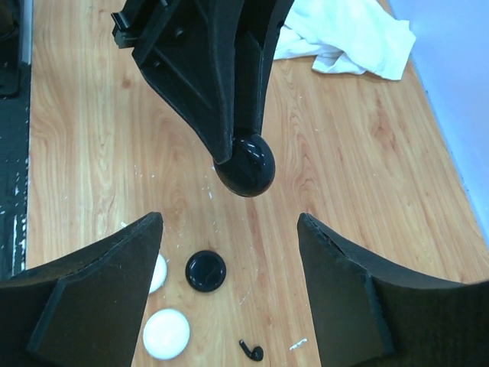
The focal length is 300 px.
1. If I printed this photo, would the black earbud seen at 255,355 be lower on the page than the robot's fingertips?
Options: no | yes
yes
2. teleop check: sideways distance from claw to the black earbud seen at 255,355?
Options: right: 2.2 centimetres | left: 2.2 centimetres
right: 2.2 centimetres
